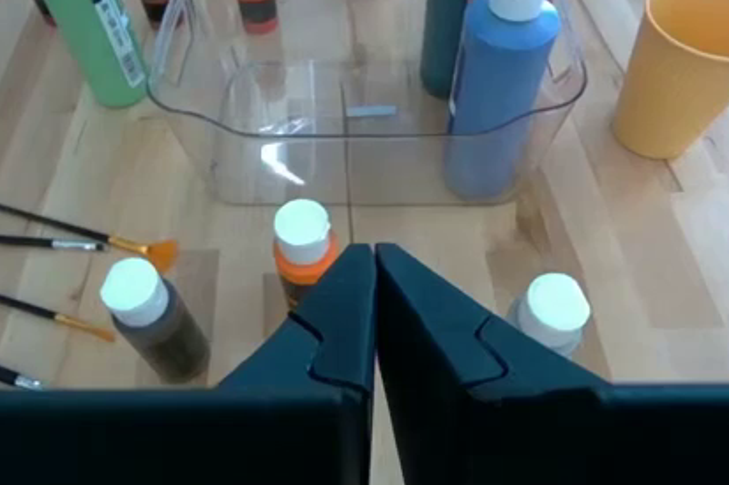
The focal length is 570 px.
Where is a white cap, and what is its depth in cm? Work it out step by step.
Position in the image: (133, 291)
Opposite edges: (111, 268), (159, 316)
Apparent span = √((159 - 111)² + (316 - 268)²) = 68 px
Real span ≈ 3.2 cm
Distance from the camera = focal length · real span / apparent span = 570 · 3.2 / 68 = 26.8 cm
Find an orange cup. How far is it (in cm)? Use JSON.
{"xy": [717, 29], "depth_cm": 37.3}
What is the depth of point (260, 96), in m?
0.471
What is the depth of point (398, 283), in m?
0.087
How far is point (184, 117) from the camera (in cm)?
33.0
